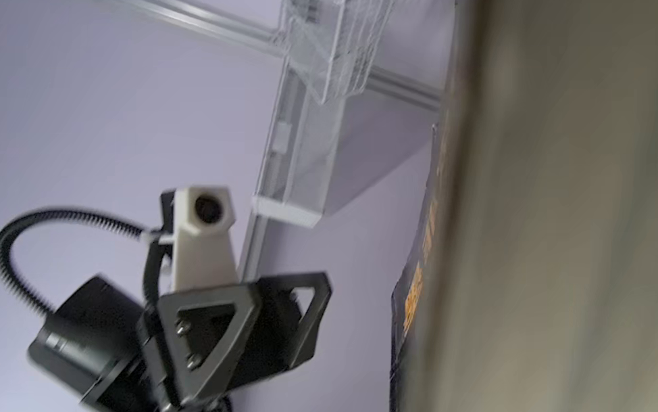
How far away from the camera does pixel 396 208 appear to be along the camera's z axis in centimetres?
86.7

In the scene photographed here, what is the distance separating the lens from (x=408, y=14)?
0.723 metres

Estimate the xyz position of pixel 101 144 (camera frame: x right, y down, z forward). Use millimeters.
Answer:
(-342, -82, 856)

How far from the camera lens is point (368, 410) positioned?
0.788m

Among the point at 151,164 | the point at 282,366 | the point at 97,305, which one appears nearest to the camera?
the point at 282,366

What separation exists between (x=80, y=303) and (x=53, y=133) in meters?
0.551

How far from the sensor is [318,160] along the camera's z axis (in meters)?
0.730

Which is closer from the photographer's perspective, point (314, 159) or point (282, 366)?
point (282, 366)

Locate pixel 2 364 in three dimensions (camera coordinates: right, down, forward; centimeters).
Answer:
(-46.1, 22.6, 79.3)

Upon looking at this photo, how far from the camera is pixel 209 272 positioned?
342mm

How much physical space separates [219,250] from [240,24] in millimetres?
609

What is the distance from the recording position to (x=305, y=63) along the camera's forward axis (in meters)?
0.763

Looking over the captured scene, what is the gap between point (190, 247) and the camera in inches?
13.54

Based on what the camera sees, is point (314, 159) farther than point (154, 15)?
No

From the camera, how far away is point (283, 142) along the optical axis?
771mm

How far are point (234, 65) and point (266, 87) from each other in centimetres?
6.1

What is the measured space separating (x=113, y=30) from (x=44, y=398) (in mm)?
549

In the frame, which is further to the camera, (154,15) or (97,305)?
(154,15)

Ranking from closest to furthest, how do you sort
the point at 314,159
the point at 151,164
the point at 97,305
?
the point at 97,305, the point at 314,159, the point at 151,164

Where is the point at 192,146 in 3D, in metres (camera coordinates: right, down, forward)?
(-0.212, -0.086, 0.861)

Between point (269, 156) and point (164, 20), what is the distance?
1.014 feet

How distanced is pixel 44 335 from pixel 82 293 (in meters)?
0.034

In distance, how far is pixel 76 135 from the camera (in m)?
0.856
